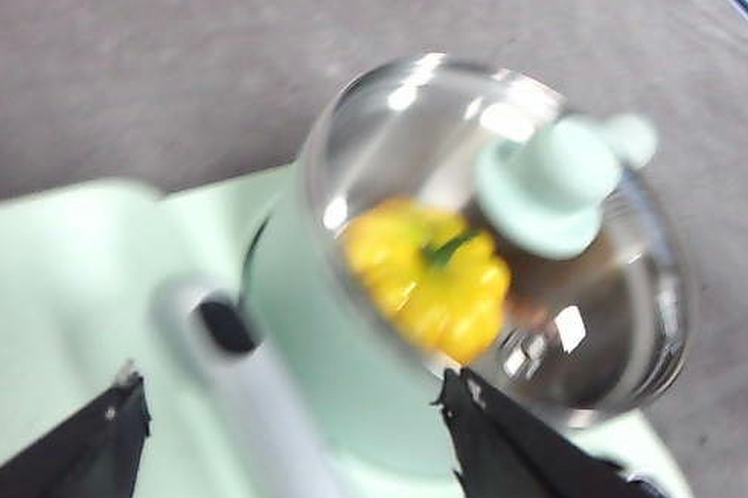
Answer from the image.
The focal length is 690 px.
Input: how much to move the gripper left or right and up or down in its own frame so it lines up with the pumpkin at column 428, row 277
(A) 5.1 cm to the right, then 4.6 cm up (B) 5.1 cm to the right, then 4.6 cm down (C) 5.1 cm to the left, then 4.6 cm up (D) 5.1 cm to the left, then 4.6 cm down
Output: B
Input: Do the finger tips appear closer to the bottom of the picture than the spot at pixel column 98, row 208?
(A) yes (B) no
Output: A
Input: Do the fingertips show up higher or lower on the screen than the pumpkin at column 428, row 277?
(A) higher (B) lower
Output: B
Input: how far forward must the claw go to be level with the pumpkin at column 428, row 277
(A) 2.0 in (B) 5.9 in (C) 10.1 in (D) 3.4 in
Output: B
